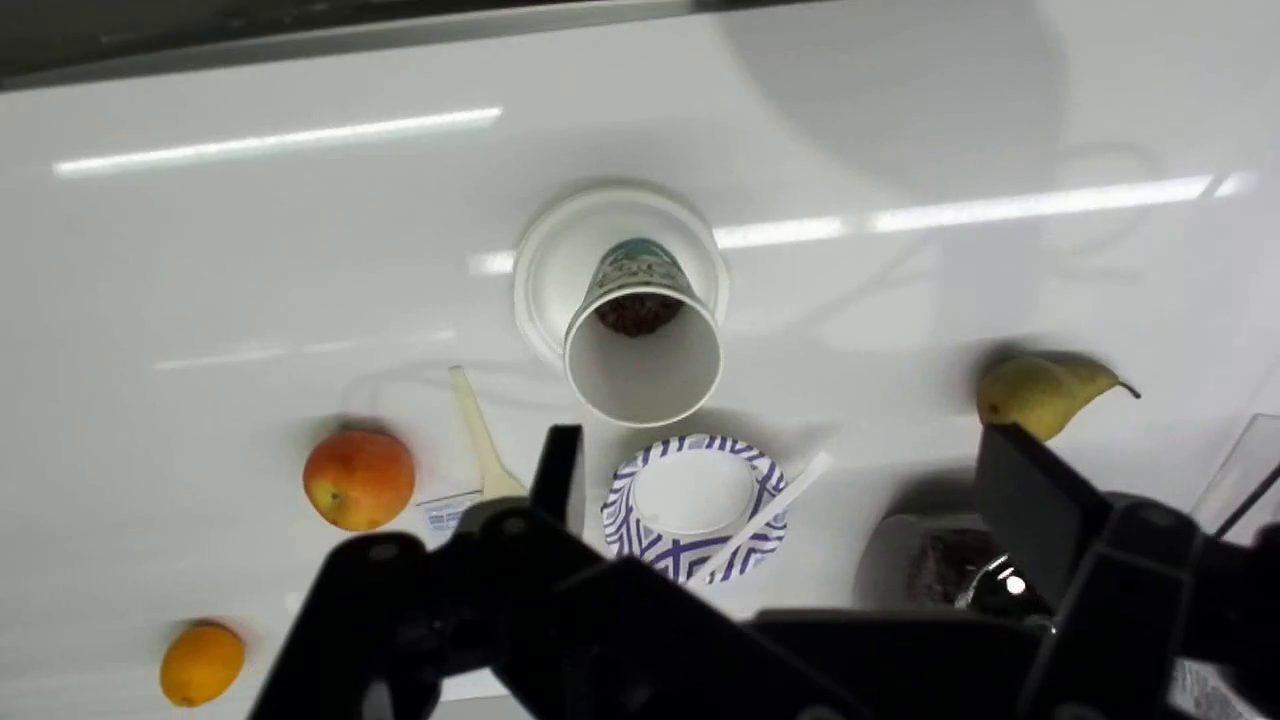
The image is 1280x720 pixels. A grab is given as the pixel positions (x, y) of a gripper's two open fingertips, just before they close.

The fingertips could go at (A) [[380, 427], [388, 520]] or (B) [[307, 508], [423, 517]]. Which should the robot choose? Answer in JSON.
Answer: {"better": "A", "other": "slips"}

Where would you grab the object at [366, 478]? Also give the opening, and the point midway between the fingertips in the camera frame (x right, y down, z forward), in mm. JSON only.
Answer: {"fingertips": [[299, 479], [418, 481]], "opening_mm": 87, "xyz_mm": [-212, 86, 546]}

